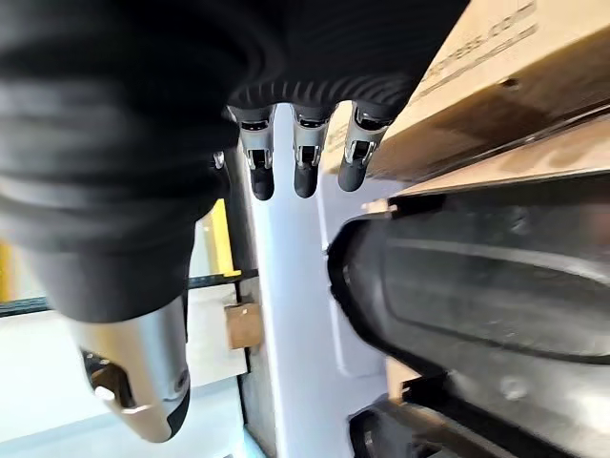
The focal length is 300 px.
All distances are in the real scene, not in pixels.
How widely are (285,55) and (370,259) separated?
28.2cm

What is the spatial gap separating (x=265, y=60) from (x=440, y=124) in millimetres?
170

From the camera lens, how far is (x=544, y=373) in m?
0.172

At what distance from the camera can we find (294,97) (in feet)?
0.260

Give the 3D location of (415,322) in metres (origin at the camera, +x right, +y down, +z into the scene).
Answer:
(0.110, 0.070, 0.268)

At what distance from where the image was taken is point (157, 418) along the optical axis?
0.074 m

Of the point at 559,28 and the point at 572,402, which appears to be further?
the point at 572,402

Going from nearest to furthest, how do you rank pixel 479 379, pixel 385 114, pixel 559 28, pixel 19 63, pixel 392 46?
pixel 19 63 < pixel 392 46 < pixel 385 114 < pixel 559 28 < pixel 479 379

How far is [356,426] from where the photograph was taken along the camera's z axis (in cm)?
35.6

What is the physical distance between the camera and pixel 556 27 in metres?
0.129

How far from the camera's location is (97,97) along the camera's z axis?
4.1 cm

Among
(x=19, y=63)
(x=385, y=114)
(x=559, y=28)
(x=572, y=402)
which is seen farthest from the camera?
(x=572, y=402)

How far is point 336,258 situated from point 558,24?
0.869 ft

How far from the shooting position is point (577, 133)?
16.5cm

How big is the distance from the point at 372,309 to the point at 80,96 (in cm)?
31.7

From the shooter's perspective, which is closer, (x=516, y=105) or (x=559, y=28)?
(x=559, y=28)

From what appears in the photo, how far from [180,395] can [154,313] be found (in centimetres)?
2.8

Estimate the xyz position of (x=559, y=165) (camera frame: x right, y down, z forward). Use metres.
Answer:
(0.140, -0.041, 0.157)

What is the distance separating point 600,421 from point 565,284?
70mm

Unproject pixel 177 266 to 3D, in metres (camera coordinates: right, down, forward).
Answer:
(-0.024, 0.005, 0.063)

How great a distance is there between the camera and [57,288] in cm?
5.4

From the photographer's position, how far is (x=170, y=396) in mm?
74

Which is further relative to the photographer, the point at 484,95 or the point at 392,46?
the point at 484,95
